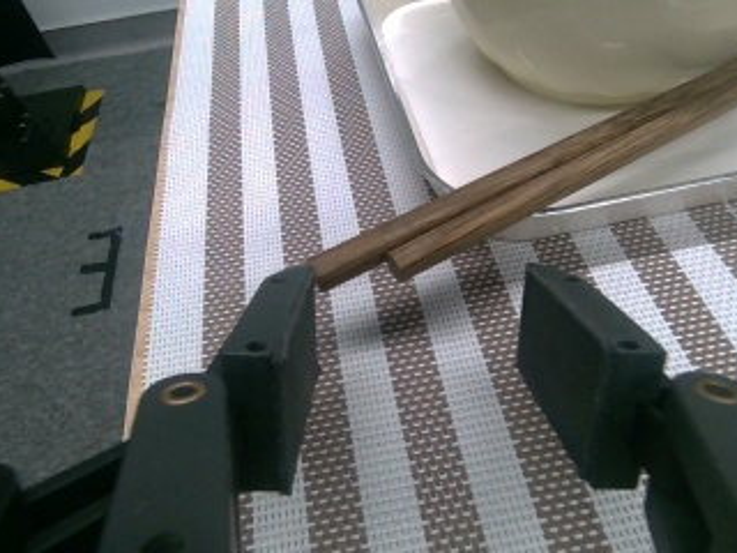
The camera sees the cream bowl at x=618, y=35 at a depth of 12.6 cm.
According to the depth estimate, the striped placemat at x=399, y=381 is 11.7 cm from the camera.
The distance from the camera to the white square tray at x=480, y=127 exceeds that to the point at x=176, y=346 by 3.5 cm.
